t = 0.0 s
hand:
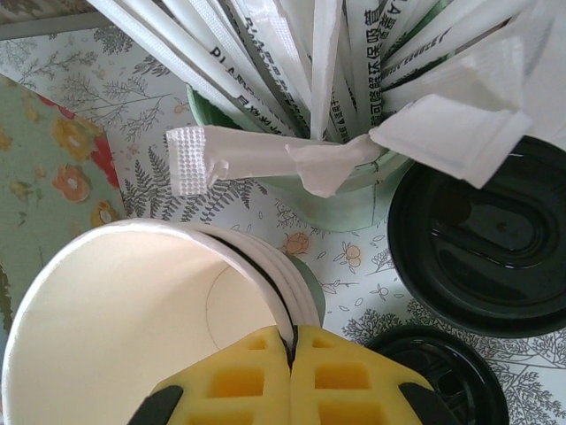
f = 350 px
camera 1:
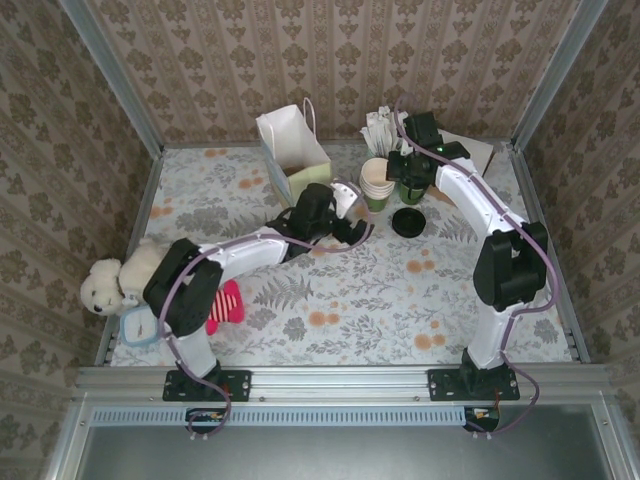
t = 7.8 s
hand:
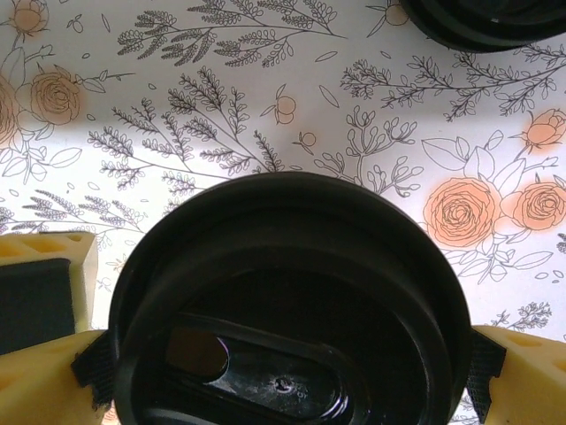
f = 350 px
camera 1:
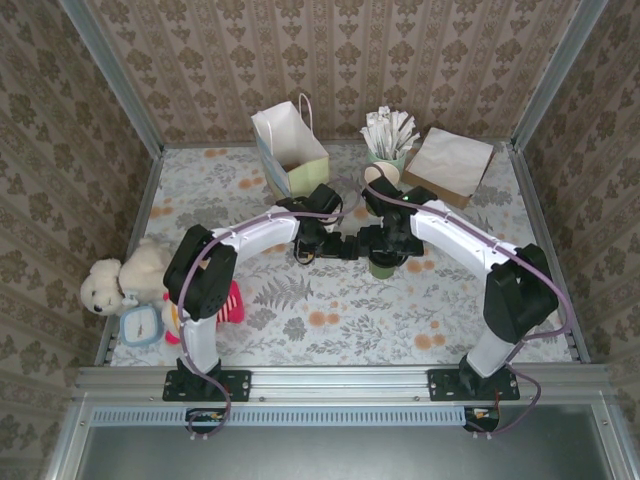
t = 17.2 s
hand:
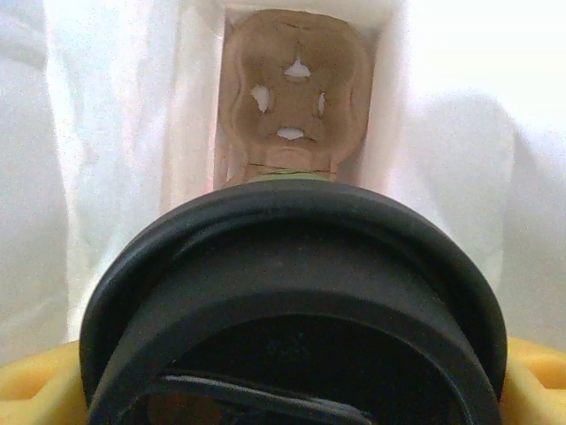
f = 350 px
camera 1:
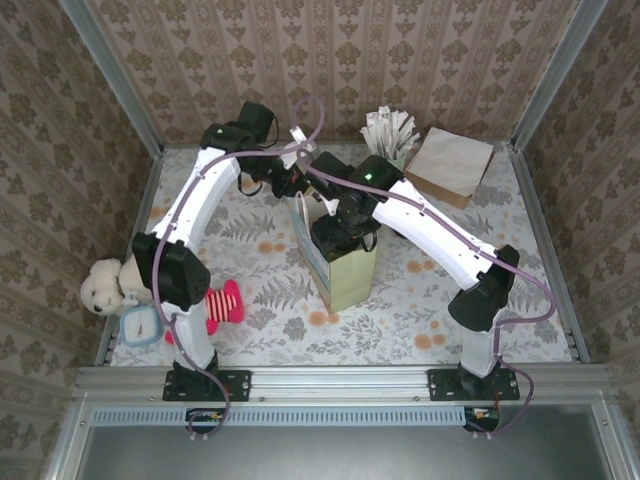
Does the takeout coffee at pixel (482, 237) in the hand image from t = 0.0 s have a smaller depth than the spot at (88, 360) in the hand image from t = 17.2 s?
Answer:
no
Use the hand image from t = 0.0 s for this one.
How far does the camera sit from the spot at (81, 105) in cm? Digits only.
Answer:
35.9
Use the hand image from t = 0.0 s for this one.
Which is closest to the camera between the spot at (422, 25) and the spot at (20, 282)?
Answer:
spot at (422, 25)
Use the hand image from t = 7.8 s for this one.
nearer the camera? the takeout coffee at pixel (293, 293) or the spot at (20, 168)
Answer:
takeout coffee at pixel (293, 293)
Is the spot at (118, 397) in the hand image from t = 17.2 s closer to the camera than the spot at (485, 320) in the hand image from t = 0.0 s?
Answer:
yes
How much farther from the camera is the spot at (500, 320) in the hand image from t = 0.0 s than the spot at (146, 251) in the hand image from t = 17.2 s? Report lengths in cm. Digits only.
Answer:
7.3
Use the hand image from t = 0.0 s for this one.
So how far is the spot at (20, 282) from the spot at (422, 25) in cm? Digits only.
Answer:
24.7
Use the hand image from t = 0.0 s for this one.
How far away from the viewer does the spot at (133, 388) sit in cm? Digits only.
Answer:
13.3
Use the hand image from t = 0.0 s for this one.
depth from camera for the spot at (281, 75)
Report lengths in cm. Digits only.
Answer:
14.6
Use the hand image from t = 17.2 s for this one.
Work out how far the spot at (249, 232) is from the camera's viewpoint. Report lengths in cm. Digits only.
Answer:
6.2
